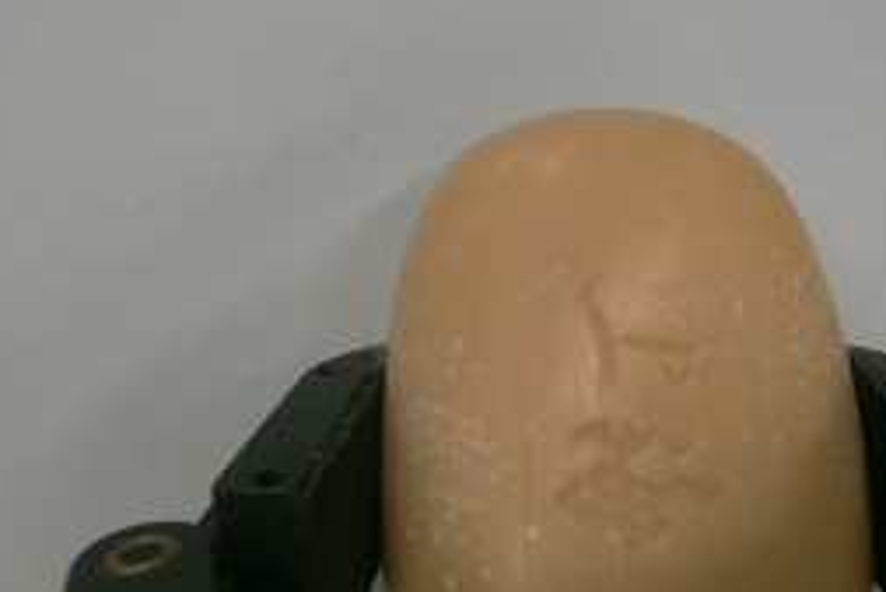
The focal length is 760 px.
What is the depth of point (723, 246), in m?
0.083
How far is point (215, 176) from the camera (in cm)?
13.0
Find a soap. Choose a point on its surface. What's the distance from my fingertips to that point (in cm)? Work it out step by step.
Where the fingertips would meet: at (601, 401), depth ≈ 11.2 cm
Soap: at (628, 551), depth ≈ 7.0 cm
Forward = object depth − fingertip depth = 7.0 − 11.2 = -4.2 cm
Right of the fingertips ≈ -0.1 cm
Down from the fingertips ≈ 1.1 cm
Straight-line distance = √(forward² + right² + down²) = √((-4.2)² + (-0.1)² + 1.1²) = 4.3 cm
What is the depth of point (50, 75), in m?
0.139
